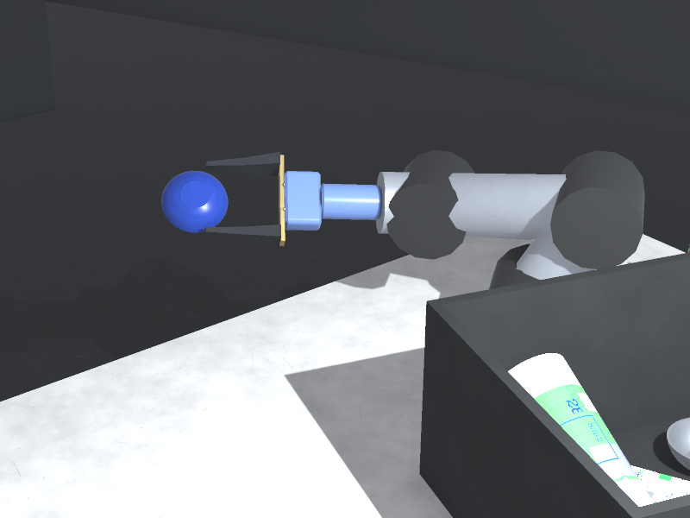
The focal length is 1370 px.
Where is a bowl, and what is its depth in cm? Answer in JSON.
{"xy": [194, 201], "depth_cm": 172.1}
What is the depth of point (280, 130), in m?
4.273
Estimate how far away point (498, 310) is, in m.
1.467
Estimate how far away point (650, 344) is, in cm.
157.3
